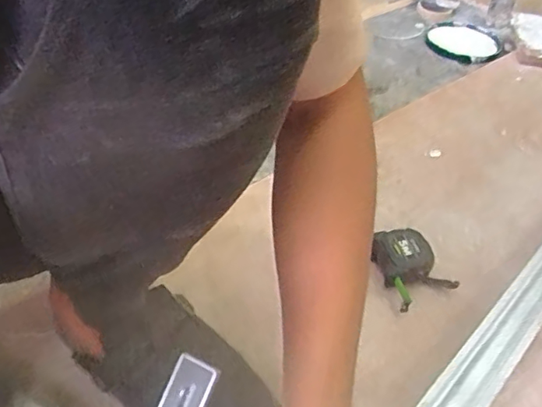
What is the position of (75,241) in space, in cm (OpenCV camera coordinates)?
(-10.0, 1.9, 26.9)

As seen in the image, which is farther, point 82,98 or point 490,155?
point 490,155

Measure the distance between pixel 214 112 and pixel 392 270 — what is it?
0.512 m

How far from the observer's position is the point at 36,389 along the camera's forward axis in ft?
1.652

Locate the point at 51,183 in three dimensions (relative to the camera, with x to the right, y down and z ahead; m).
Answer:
(-0.082, -0.008, 0.196)

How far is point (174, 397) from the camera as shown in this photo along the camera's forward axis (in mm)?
448

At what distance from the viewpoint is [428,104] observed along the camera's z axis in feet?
3.167

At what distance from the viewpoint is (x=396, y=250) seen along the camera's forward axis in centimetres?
64.4

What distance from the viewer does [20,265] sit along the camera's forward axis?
45.6cm

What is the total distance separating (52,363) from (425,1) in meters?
1.259

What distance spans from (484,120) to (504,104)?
0.068 metres

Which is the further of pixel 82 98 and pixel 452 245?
pixel 452 245

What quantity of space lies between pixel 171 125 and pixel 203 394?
336 millimetres

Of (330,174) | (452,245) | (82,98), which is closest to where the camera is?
(82,98)

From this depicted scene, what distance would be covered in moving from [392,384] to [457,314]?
12.4cm

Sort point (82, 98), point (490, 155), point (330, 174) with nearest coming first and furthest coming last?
point (82, 98) < point (330, 174) < point (490, 155)

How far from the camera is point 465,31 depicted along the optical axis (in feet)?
4.210

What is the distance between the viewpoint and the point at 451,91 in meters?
1.017

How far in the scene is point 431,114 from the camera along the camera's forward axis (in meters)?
0.939

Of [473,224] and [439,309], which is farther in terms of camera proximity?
[473,224]

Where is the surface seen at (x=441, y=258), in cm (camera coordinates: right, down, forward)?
(21.8, 6.9, 67.8)

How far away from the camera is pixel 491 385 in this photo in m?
0.483

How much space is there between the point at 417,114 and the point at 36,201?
33.08 inches
